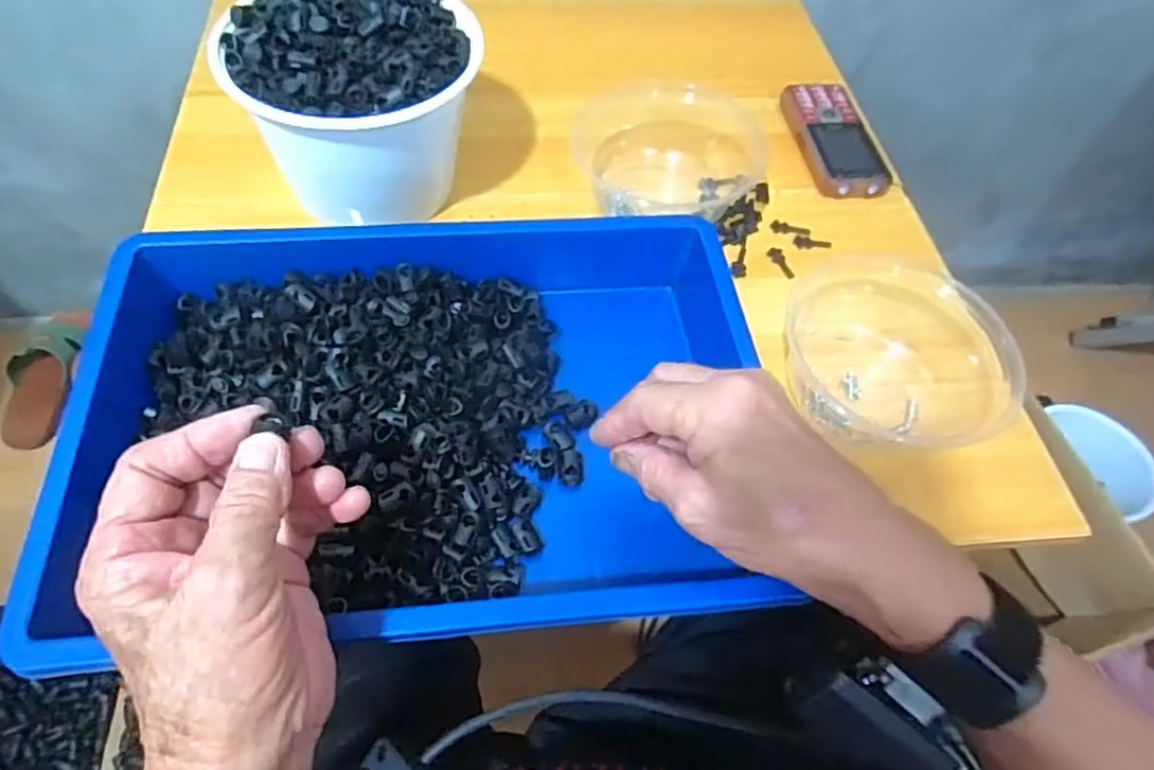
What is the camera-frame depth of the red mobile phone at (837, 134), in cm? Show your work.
Edge pixels: (802, 83), (865, 198)
True span across the line of sight ~ 11.3 cm
Span in pixels = sqrt((865 - 802)**2 + (198 - 83)**2) = 131 px
Focal length ~ 660 px
Distance = focal length * true span / span in pixels = 660 * 11.3 / 131 = 56.9 cm
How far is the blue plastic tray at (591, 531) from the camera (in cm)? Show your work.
Edge pixels: (6, 667), (789, 586)
True span across the line of sight ~ 47.2 cm
Span in pixels = sqrt((789 - 6)**2 + (667 - 586)**2) = 787 px
Distance = focal length * true span / span in pixels = 660 * 47.2 / 787 = 39.6 cm
